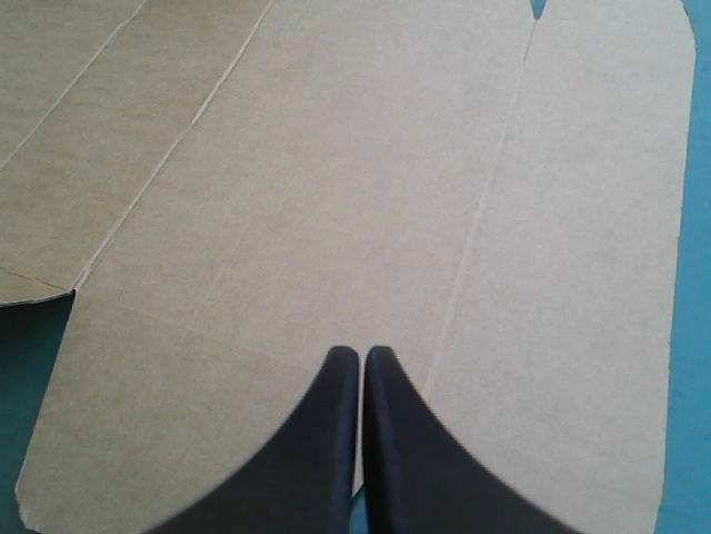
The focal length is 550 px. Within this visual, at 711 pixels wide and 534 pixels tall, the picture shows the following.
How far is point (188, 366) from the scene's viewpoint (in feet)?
0.857

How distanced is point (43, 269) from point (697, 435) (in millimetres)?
322

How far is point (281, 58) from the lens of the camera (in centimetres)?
36.7

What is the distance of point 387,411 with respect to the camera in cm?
9.1

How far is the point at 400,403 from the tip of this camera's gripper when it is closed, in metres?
0.030

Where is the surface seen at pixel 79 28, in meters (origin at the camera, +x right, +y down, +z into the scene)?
(-0.193, -0.150, 0.391)

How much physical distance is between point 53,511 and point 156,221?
145 millimetres

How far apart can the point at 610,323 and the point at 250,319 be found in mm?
173

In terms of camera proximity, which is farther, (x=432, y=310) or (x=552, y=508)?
(x=432, y=310)

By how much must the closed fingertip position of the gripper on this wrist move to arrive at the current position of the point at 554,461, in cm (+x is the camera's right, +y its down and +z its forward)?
(8.3, 6.0, 11.0)

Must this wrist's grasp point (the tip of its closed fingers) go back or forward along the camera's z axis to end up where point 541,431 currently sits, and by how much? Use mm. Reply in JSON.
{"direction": "forward", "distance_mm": 117}

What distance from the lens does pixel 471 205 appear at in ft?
0.986

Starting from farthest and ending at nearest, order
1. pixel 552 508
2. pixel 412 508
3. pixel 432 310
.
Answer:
1. pixel 432 310
2. pixel 552 508
3. pixel 412 508

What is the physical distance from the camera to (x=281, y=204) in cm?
30.7

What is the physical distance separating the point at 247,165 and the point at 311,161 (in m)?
0.038

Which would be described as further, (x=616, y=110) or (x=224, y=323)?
(x=616, y=110)

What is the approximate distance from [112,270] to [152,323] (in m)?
0.040

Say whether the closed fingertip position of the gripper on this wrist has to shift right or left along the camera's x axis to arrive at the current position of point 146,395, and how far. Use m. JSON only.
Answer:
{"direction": "left", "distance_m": 0.097}

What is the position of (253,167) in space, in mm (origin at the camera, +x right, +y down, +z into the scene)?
(-59, -43, 321)

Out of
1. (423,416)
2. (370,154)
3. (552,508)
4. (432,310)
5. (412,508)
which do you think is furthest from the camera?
(370,154)

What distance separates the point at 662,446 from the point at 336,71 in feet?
0.895

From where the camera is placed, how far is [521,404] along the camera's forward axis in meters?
0.245

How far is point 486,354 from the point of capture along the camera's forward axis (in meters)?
0.257

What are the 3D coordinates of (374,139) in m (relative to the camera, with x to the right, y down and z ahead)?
(0.013, -0.061, 0.327)

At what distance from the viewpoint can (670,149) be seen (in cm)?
31.3

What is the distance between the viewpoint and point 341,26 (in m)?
0.380

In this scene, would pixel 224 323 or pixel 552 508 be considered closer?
pixel 552 508
